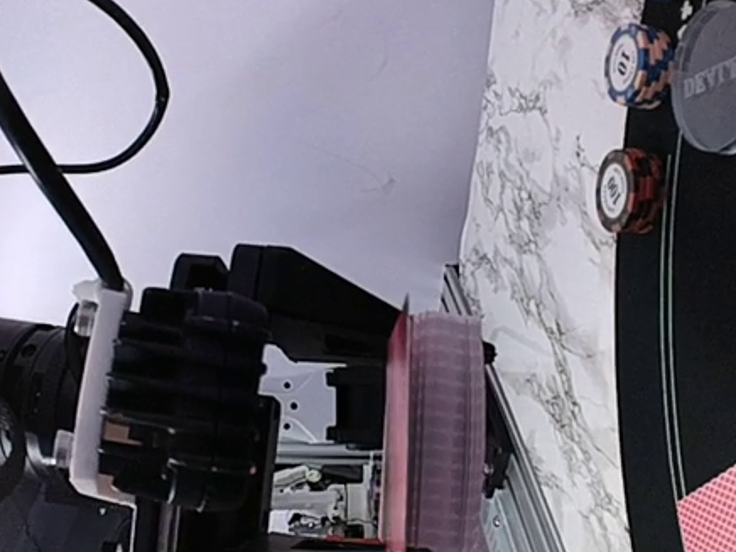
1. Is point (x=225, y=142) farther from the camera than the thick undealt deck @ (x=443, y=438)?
Yes.
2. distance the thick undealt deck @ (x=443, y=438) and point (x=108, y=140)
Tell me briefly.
My estimate is 0.635 m.
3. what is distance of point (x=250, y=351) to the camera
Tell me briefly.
Point (x=250, y=351) sits about 0.089 m away.
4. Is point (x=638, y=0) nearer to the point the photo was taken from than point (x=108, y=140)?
Yes.
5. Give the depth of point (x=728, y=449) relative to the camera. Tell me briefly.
Somewhere near 0.182 m.
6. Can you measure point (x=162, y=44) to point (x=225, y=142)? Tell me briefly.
That's roughly 0.135 m.
